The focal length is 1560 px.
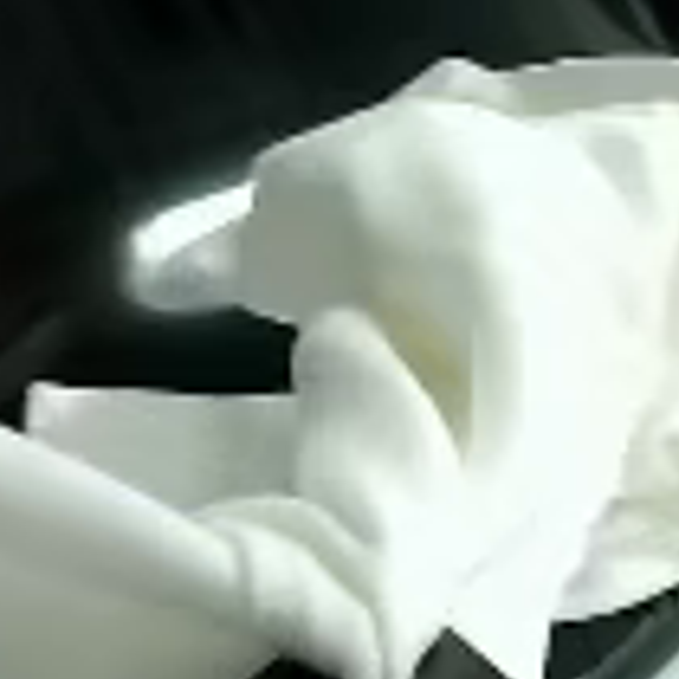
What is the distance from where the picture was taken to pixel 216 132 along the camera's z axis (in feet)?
2.63

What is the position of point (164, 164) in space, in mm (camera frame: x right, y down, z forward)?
(-85, -85, 768)

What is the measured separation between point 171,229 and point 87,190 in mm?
48

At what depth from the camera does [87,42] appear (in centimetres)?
76.4

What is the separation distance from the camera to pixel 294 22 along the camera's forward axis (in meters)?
0.89

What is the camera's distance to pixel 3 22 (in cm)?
73.1

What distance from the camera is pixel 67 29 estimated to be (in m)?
0.76

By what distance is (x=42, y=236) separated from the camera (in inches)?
27.39

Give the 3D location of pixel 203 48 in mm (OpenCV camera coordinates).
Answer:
(-71, -152, 823)

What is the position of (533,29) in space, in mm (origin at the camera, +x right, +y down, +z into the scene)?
(131, -210, 1062)

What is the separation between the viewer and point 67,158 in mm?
726

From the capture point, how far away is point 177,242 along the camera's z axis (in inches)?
29.60

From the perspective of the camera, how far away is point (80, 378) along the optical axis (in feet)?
2.24
